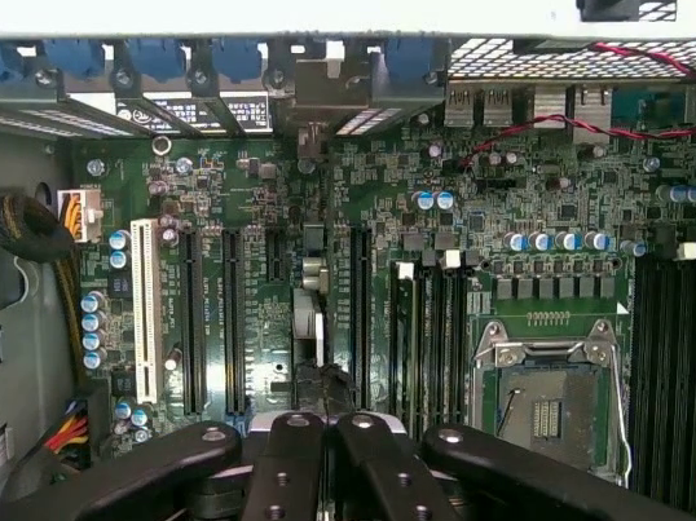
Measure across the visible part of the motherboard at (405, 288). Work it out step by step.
Actual size: about 27.5 cm
Endpoints: (82, 270), (635, 302)
Apparent size = sqrt((635 - 82)^2 + (302 - 270)^2) = 554 px
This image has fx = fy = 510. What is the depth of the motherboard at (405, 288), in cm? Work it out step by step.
Depth = focal length * actual size / apparent size = 510 * 27.5 / 554 = 25.3 cm
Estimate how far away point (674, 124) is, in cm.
24.7
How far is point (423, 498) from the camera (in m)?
0.078
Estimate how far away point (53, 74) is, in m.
0.132
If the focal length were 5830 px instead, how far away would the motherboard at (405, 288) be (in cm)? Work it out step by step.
Depth = focal length * actual size / apparent size = 5830 * 27.5 / 554 = 289.4 cm
